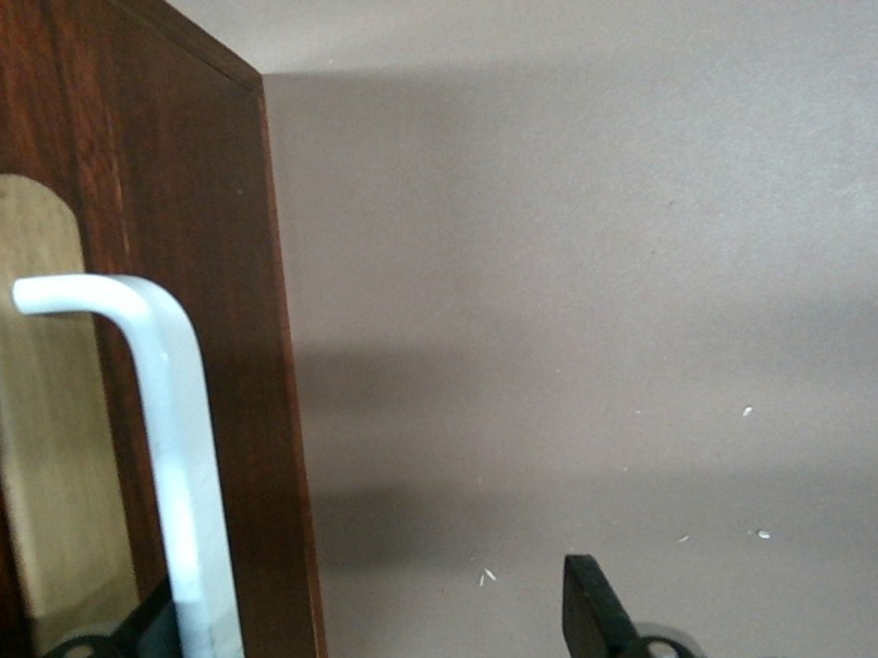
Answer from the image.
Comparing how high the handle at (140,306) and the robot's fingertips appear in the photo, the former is higher.
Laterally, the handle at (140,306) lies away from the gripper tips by 4.7 cm to the left.
